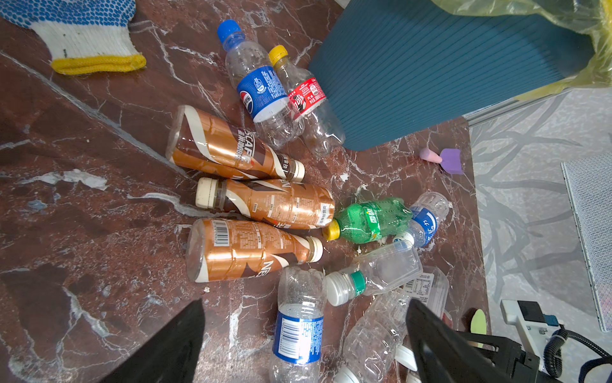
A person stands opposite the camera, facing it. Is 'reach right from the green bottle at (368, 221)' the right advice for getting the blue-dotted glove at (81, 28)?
Yes
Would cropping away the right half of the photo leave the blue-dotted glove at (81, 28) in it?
Yes
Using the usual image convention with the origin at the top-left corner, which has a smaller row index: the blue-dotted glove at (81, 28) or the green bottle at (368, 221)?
The blue-dotted glove
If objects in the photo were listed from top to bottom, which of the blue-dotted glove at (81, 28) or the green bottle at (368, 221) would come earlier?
The blue-dotted glove
